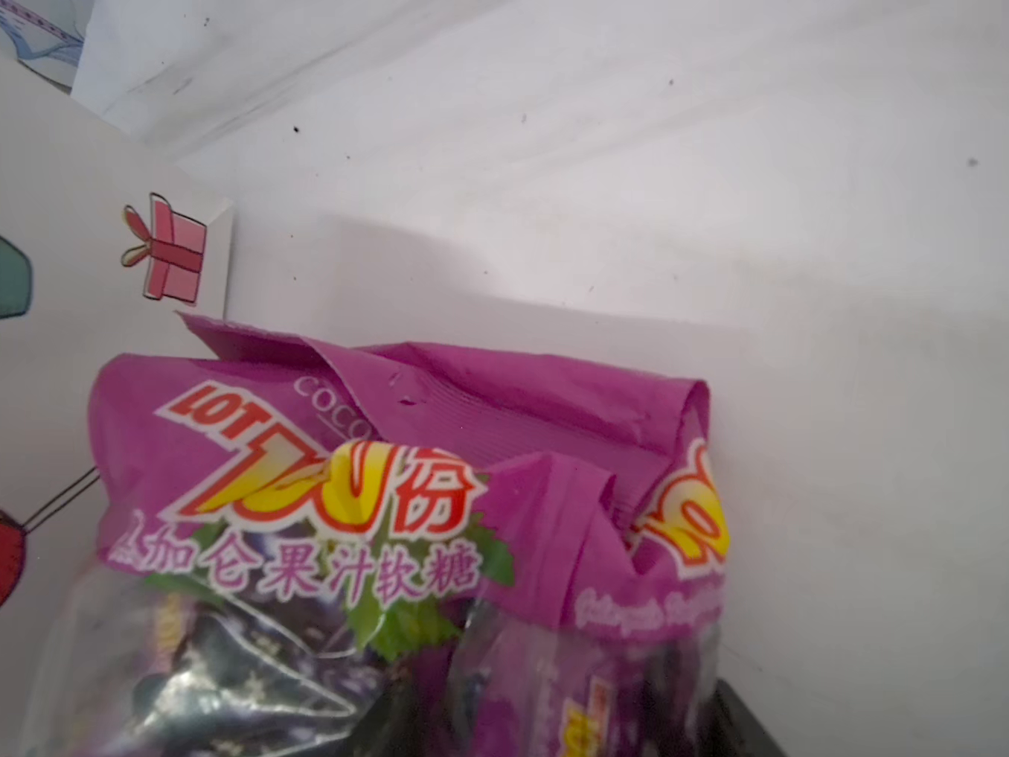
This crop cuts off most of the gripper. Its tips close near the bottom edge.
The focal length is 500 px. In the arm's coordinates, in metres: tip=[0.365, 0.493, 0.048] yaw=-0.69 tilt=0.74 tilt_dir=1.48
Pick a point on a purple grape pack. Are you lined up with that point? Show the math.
Purple grape pack: pixel (342, 494)
Spot straight below the gripper: (548, 708)
Error right in the picture ≈ -0.030 m
Error up in the picture ≈ 0.038 m
Picture right, in the arm's axes = (cos(yaw), sin(yaw)) = (cos(-0.69), sin(-0.69)) = (0.771, -0.637)
Picture up, in the arm's axes = (-sin(yaw), cos(yaw)) = (0.637, 0.771)
Move = error right × picture right + error up × picture up = -0.030 × (0.771, -0.637) + 0.038 × (0.637, 0.771) = (0.001, 0.048) m
Goal = tip + move = (0.365, 0.493) + (0.001, 0.048) = (0.366, 0.541) m
Distance to move = √(0.001² + 0.048²) = 0.048 m
Lined up (within 0.02 m)? 0.048 ≥ 0.02, so no
